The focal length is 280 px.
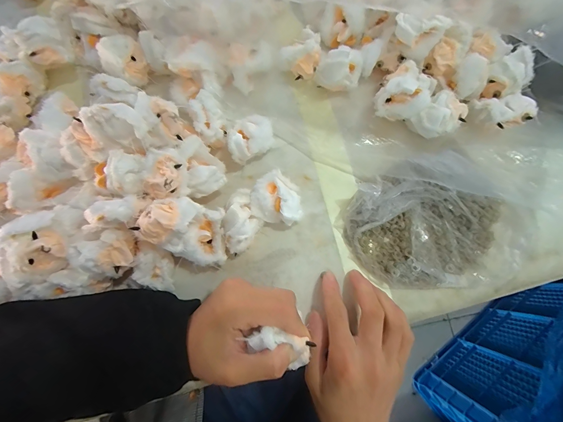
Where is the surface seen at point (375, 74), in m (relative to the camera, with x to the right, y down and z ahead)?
(0.121, -0.177, 0.365)

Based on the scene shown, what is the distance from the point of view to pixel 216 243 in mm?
288

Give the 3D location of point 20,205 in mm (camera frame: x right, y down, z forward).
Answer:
(-264, -6, 286)

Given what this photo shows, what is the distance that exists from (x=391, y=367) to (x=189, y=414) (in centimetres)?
29.4

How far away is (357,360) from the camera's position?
24.9cm

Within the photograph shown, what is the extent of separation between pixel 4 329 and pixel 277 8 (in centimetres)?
46.3

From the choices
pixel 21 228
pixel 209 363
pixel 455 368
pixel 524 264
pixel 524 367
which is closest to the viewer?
pixel 209 363

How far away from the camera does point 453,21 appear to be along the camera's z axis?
1.043 ft

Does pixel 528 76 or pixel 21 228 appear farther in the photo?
pixel 528 76

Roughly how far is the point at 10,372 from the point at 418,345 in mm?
1076

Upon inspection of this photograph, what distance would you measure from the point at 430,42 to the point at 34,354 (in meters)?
0.499

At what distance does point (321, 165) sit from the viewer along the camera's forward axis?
1.148 ft

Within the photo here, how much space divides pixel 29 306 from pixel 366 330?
309 mm

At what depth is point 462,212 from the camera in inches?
12.56

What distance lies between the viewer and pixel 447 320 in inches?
38.55

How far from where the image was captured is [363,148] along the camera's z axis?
1.142ft

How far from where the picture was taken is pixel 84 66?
0.370 m

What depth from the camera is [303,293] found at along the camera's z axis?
1.021 ft

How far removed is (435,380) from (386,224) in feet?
2.654

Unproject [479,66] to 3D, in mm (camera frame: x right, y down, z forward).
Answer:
(224, -164, 320)

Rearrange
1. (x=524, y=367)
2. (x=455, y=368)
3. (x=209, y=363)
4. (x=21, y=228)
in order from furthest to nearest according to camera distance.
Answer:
(x=455, y=368), (x=524, y=367), (x=21, y=228), (x=209, y=363)

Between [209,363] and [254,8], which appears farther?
[254,8]

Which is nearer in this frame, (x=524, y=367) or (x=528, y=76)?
(x=528, y=76)
